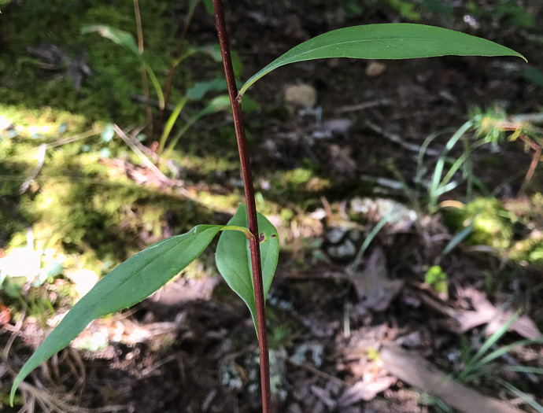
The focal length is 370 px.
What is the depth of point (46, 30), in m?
0.30
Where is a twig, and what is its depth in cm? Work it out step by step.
Location: (399, 139)
Opposite edges: (364, 123), (436, 156)
Apparent size = √((436 - 364)² + (156 - 123)²) = 79 px
Physical size ≈ 7.9 cm
Depth = focal length · physical size / apparent size = 370 · 7.9 / 79 = 37.0 cm
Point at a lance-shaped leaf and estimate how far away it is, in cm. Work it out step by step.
Location: (386, 46)
Opposite edges: (246, 82), (522, 56)
Apparent size = √((522 - 246)² + (82 - 56)²) = 277 px
Physical size ≈ 8.3 cm
Depth = focal length · physical size / apparent size = 370 · 8.3 / 277 = 11.1 cm
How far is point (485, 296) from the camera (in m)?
0.26
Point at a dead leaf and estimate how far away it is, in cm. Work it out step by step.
Location: (493, 316)
Opposite edges: (459, 294), (542, 334)
Apparent size = √((542 - 459)² + (334 - 294)²) = 92 px
Physical size ≈ 6.2 cm
Depth = focal length · physical size / apparent size = 370 · 6.2 / 92 = 24.9 cm
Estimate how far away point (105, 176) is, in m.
0.26
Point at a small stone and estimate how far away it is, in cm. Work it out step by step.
Location: (301, 95)
Opposite edges: (285, 93), (316, 98)
Apparent size = √((316 - 285)² + (98 - 93)²) = 31 px
Physical size ≈ 3.3 cm
Depth = focal length · physical size / apparent size = 370 · 3.3 / 31 = 39.4 cm
